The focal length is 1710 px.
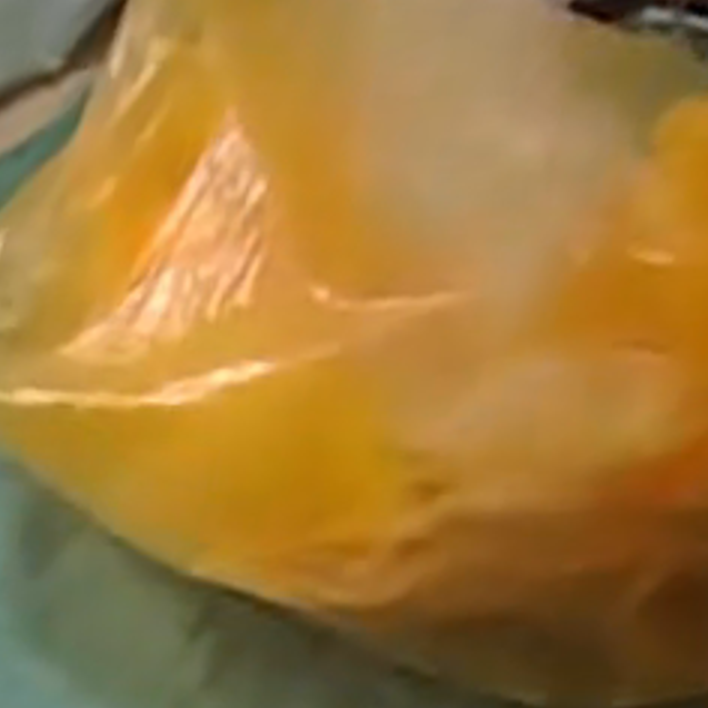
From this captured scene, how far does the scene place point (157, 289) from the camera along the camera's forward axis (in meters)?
0.561

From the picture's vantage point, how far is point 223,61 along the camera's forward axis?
556mm

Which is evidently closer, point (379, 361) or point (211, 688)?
point (379, 361)

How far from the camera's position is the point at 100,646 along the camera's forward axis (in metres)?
0.610

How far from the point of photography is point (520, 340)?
51.1 centimetres

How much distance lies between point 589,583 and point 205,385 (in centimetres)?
14.4

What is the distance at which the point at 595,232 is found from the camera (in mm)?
493

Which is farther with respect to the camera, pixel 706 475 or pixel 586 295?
pixel 706 475

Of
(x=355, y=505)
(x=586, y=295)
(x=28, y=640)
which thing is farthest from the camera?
(x=28, y=640)

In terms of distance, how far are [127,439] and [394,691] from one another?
0.126 meters

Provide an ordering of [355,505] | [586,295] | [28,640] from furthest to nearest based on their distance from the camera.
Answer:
[28,640]
[355,505]
[586,295]

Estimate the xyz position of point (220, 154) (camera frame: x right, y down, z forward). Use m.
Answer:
(-0.043, -0.065, 0.555)

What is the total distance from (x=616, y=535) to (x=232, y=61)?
0.651ft

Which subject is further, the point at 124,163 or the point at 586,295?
the point at 124,163

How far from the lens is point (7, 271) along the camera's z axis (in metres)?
0.595

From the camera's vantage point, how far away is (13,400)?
581mm

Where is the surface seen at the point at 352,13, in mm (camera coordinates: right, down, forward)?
(-1, -112, 563)

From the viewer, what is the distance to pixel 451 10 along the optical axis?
58.3 cm

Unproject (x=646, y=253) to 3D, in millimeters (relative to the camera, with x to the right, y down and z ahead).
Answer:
(84, -29, 495)

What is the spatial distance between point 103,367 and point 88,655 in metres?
0.113

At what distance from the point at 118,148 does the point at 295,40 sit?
0.069m

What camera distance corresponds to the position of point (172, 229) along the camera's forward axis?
56.2 cm

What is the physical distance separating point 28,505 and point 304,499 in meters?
0.148
